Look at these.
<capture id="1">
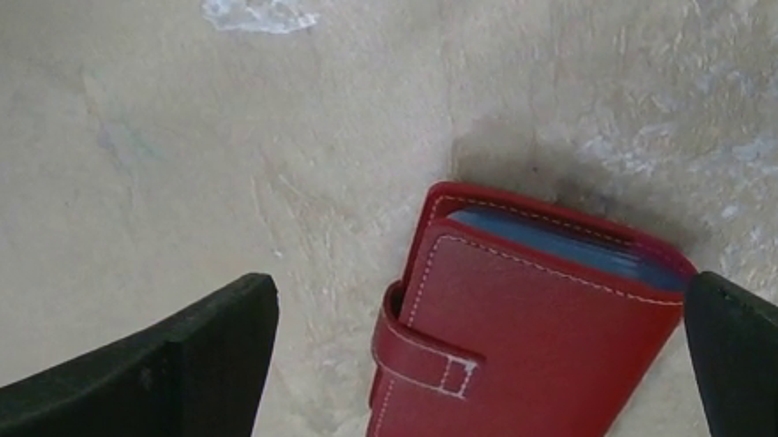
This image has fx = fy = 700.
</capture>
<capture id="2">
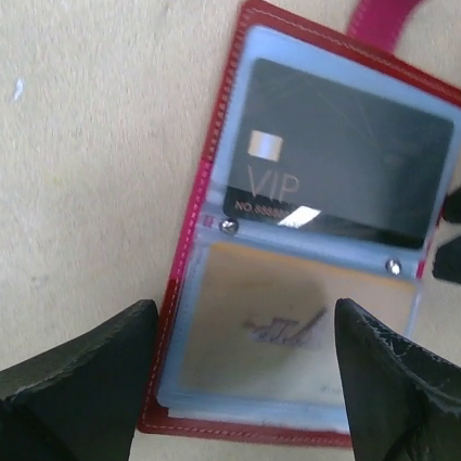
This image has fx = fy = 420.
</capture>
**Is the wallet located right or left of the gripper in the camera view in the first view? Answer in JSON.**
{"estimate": "right"}

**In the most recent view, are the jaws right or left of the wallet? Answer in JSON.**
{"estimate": "left"}

